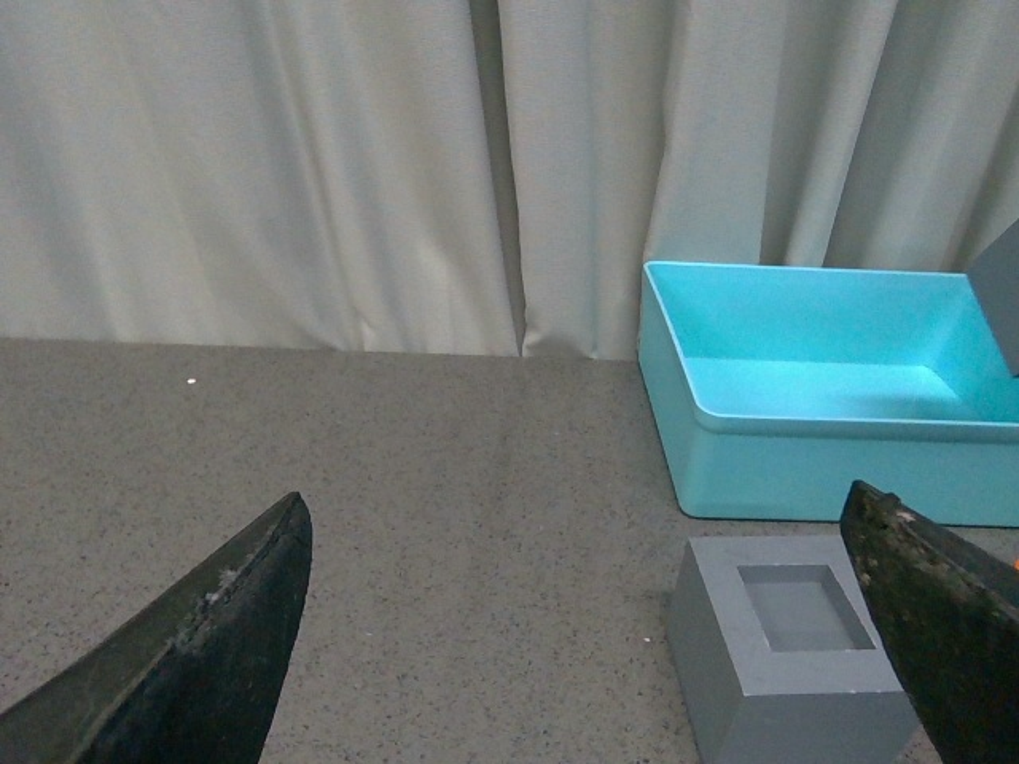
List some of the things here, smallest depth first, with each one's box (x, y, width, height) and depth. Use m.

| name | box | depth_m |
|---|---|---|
| gray box | [667, 536, 252, 228] | 0.283 |
| gray curtain | [0, 0, 1019, 358] | 0.565 |
| light blue plastic bin | [638, 263, 381, 264] | 0.608 |

